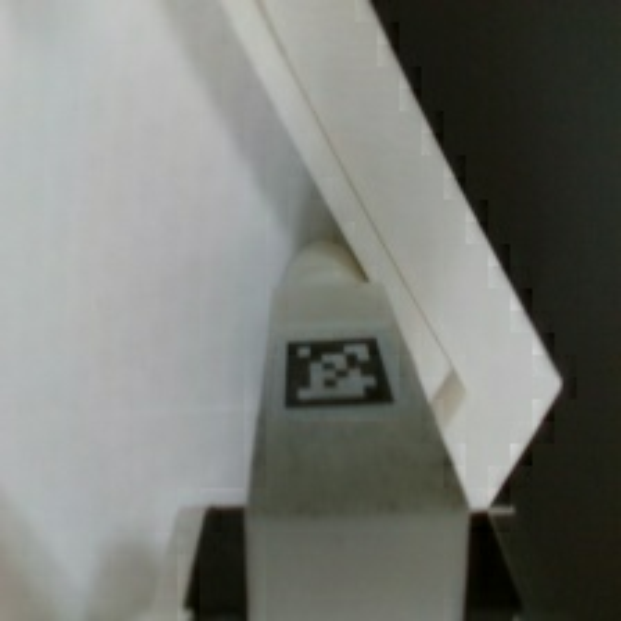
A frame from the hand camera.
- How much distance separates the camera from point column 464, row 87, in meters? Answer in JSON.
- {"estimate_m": 0.139}
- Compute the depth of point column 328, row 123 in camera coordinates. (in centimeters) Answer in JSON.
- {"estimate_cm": 11.4}
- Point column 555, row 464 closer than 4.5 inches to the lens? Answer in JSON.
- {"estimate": false}
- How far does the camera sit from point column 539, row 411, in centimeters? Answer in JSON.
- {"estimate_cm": 12.8}
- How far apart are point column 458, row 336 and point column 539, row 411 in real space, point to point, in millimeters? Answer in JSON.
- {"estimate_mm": 28}
